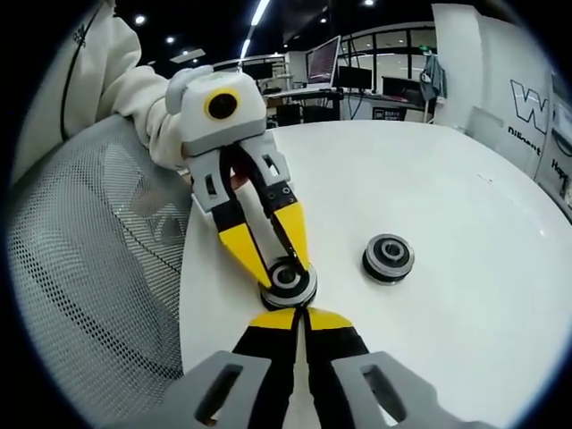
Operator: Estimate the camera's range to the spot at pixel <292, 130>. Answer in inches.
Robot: 19.5 inches
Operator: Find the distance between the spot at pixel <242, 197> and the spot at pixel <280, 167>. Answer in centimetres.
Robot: 11.4 centimetres
